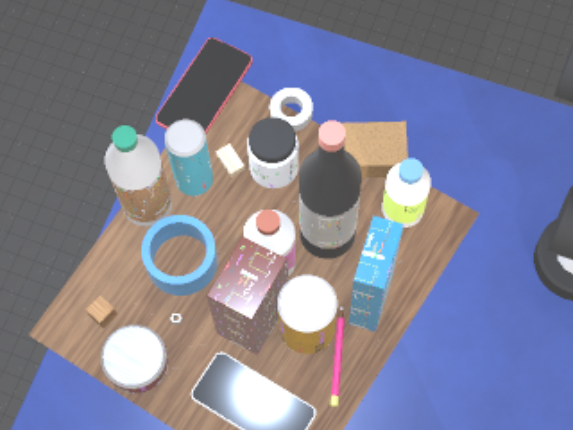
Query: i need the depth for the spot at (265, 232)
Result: 1.38 meters
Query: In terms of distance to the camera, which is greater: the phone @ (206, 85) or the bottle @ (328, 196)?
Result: The phone
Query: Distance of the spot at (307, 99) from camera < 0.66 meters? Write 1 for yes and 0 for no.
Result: 0
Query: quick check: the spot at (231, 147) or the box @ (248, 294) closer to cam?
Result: The box @ (248, 294)
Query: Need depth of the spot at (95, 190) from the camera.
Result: 2.25 meters
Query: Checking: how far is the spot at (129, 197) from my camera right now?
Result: 1.45 meters
